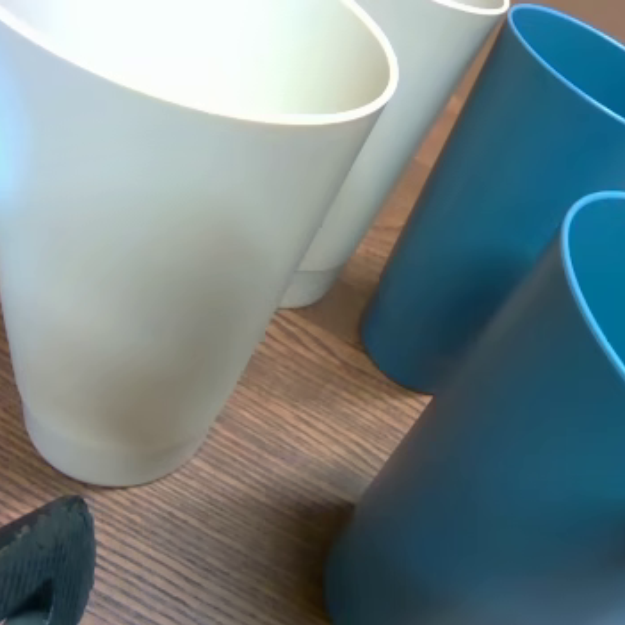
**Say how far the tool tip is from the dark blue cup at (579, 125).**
15.1 centimetres

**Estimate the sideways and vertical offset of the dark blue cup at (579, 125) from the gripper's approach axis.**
6.5 centimetres right / 4.7 centimetres up

